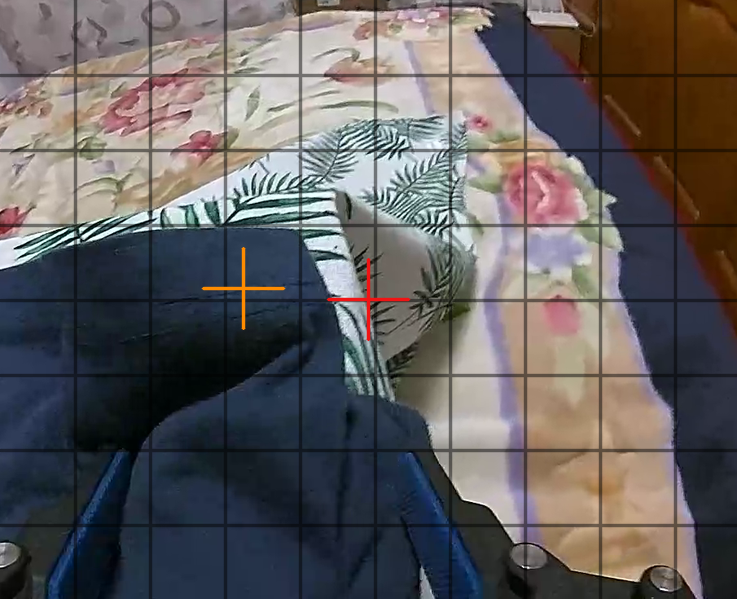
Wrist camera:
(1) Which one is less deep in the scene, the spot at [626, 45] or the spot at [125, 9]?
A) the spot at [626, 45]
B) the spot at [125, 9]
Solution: A
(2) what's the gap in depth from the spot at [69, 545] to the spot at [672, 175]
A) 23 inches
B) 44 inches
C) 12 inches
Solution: B
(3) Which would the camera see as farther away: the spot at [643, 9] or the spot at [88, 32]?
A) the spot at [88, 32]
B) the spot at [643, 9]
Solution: A
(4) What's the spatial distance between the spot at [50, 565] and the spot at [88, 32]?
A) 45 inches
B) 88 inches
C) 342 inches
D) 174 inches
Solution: B
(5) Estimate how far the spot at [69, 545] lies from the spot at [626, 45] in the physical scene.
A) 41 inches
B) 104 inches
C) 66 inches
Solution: C
